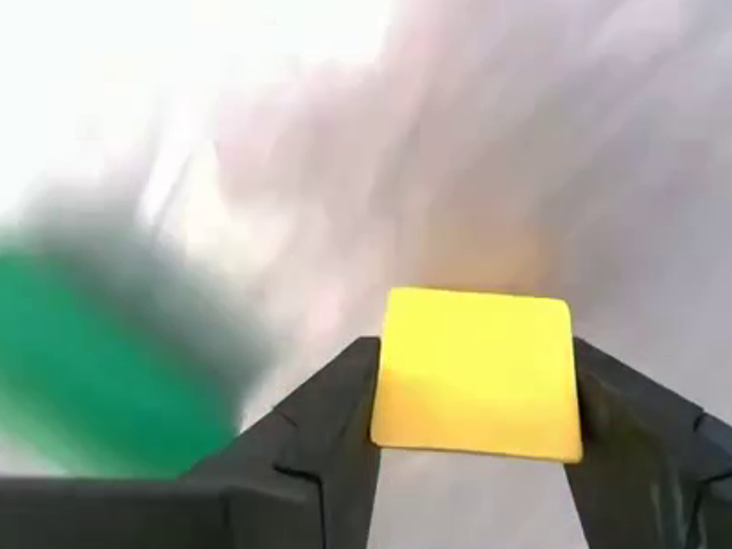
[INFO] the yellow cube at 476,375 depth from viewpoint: 88mm
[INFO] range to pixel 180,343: 127mm
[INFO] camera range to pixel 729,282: 106mm
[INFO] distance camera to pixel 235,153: 104mm
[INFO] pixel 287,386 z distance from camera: 130mm
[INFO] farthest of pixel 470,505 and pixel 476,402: pixel 470,505
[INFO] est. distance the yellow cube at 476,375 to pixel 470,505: 70mm
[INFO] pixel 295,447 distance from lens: 67mm
